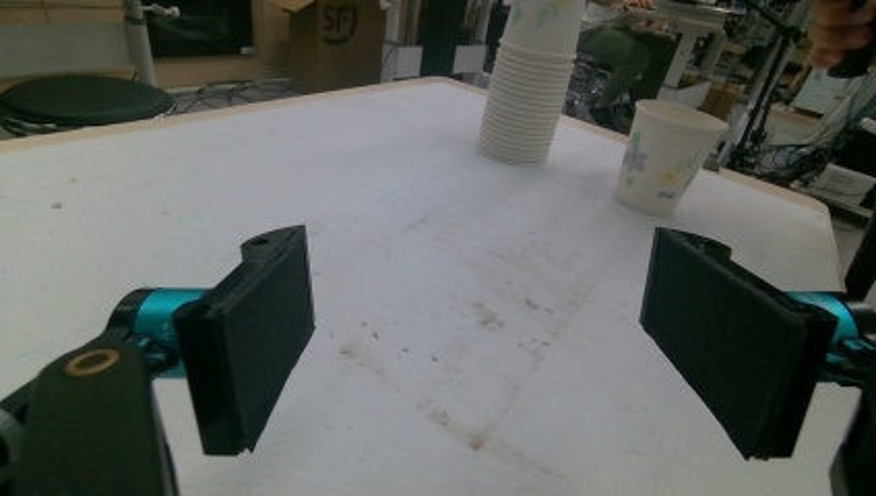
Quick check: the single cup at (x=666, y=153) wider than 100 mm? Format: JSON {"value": false}
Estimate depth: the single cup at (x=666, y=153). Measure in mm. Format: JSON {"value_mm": 353}
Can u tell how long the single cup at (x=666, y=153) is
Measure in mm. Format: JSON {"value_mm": 95}
